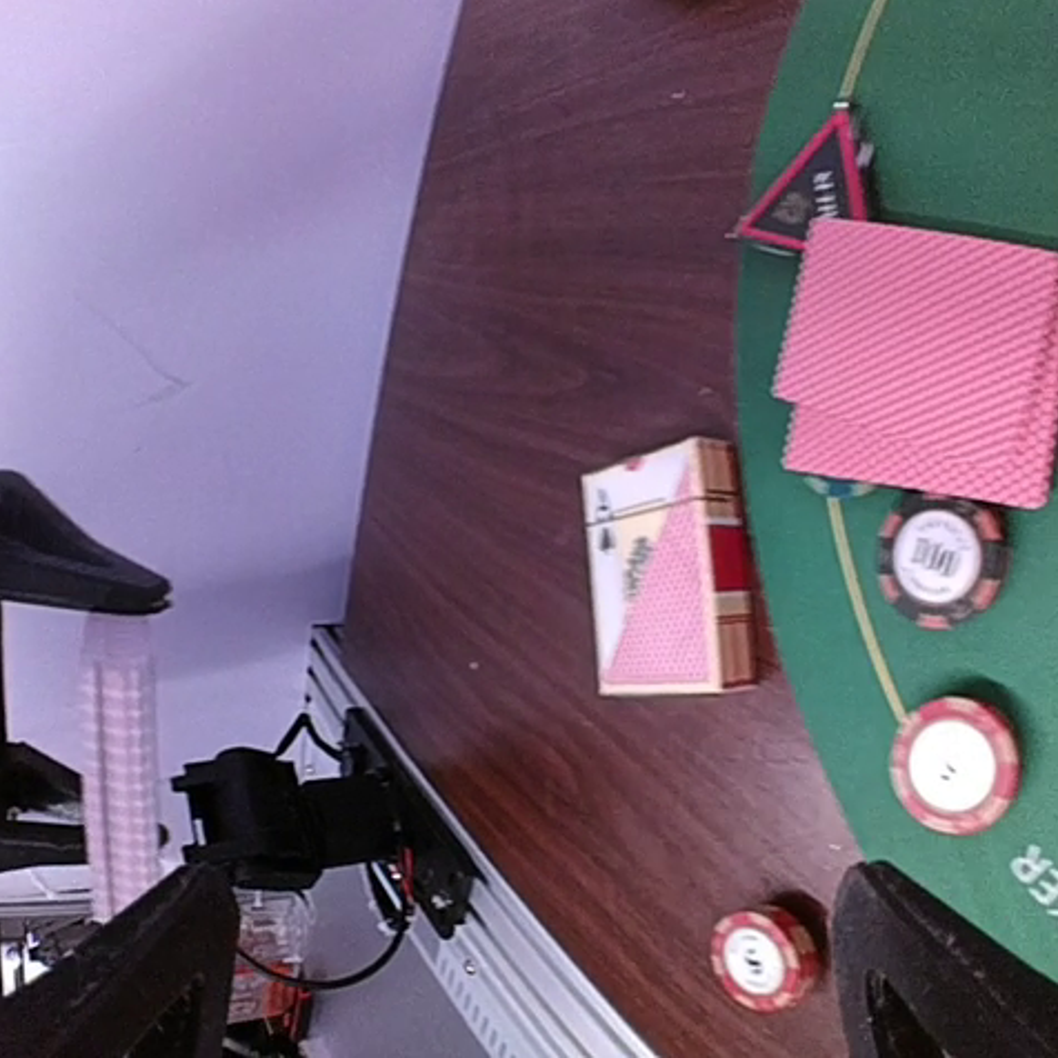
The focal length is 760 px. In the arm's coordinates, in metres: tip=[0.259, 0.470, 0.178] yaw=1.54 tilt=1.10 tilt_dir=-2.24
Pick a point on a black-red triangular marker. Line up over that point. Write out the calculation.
Black-red triangular marker: pixel (805, 196)
Spot straight below the gripper: (994, 754)
Error right in the picture ≈ -0.044 m
Error up in the picture ≈ 0.181 m
Picture right, in the arm's axes = (cos(yaw), sin(yaw)) = (cos(1.54), sin(1.54)) = (0.031, 1.000)
Picture up, in the arm's axes = (-sin(yaw), cos(yaw)) = (-1.000, 0.031)
Move = error right × picture right + error up × picture up = -0.044 × (0.031, 1.000) + 0.181 × (-1.000, 0.031) = (-0.182, -0.038) m
Target = tip + move = (0.259, 0.470) + (-0.182, -0.038) = (0.077, 0.432) m
Distance to move = √((-0.182)² + (-0.038)²) = 0.186 m
Lined up to begin with (within 0.02 m)? 0.186 ≥ 0.02, so no
